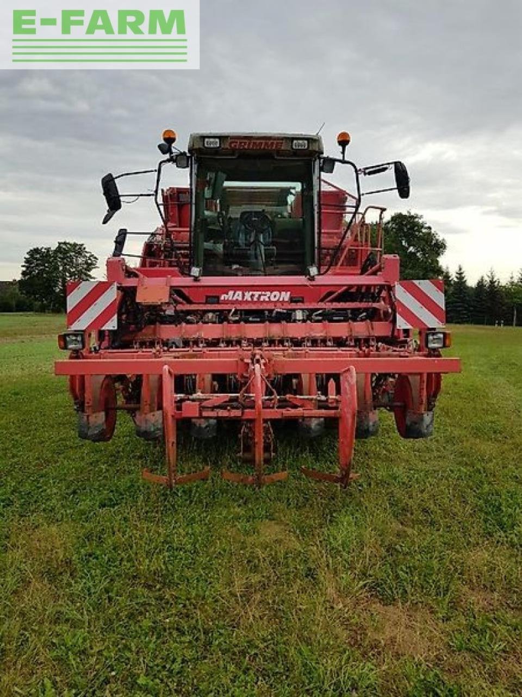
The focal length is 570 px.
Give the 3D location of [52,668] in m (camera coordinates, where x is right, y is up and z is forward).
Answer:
(-0.83, -1.26, 2.25)

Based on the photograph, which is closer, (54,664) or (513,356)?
(54,664)

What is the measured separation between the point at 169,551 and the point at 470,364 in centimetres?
1278

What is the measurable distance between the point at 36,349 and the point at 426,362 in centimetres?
1849

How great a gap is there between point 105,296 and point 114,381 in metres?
0.71

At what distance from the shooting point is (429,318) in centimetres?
448

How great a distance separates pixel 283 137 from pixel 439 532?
3.82 metres

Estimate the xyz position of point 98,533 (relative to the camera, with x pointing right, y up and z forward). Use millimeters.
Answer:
(-976, -1110, 3412)

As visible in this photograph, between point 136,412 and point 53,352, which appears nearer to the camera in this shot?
point 136,412

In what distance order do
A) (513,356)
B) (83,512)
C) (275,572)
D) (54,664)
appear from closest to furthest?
1. (54,664)
2. (275,572)
3. (83,512)
4. (513,356)

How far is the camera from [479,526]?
3518mm

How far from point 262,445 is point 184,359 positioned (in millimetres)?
794

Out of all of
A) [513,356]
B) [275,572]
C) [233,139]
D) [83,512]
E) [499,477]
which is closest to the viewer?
[275,572]

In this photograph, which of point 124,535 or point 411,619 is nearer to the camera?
point 411,619

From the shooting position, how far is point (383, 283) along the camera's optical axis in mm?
4902

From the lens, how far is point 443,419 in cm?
700

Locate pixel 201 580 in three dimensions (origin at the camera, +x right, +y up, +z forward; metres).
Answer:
(-0.30, -1.17, 2.86)

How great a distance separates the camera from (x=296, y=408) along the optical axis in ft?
11.5

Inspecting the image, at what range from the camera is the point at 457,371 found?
390 centimetres

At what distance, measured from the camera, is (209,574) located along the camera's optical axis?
9.55ft

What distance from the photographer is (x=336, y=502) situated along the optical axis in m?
3.89

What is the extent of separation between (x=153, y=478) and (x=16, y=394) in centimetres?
660

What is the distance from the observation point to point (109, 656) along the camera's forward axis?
229cm
